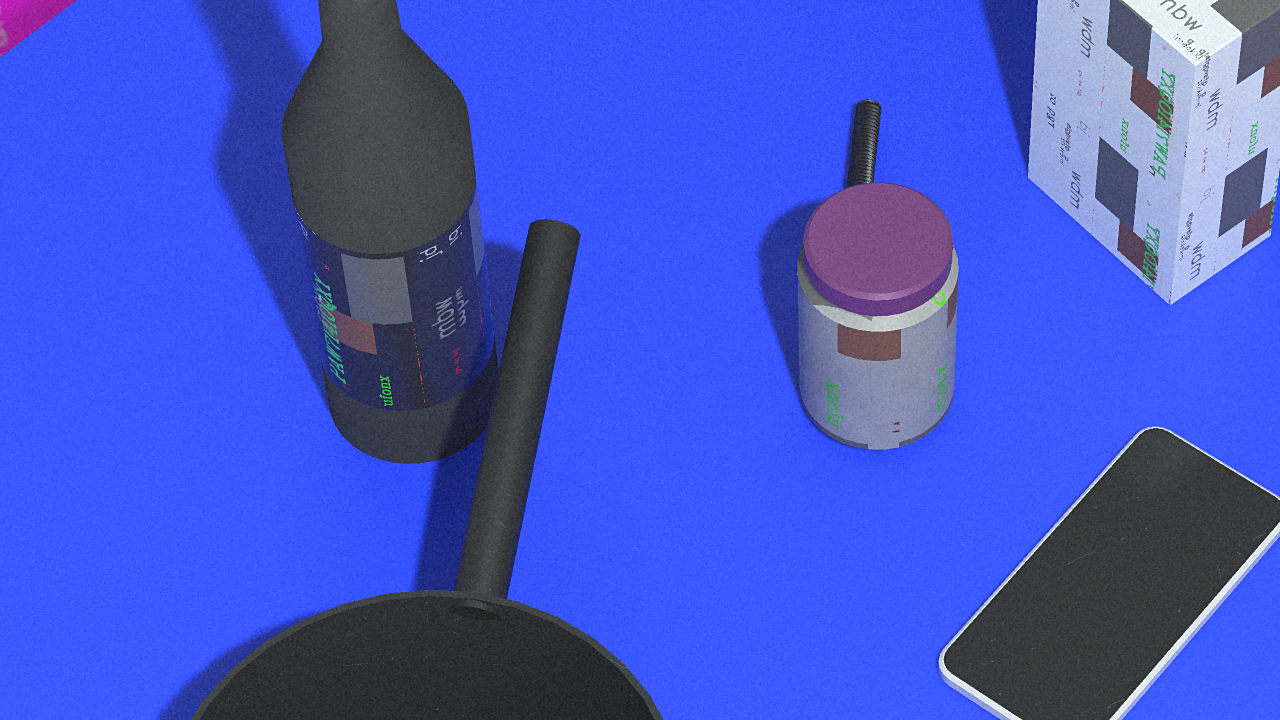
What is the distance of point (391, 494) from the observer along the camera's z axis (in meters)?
1.785

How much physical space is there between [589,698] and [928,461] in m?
0.227

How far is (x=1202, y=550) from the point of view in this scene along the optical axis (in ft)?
5.712

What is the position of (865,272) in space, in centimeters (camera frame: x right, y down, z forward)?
(9.3, -3.6, 170.5)

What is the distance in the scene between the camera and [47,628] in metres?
1.752

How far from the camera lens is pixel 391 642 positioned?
5.378ft

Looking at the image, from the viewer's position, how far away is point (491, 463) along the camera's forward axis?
1641mm

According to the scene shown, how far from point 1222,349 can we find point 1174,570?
124 mm

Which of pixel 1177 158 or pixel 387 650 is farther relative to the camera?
pixel 1177 158

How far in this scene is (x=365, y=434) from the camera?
70.26 inches

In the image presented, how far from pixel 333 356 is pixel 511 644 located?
0.182 metres

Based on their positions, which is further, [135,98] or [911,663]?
[135,98]

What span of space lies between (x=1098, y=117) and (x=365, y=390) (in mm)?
338

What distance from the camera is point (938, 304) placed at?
1.717 m

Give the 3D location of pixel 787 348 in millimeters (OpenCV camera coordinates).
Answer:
(65, -5, 1822)

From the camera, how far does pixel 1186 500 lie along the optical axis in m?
1.756
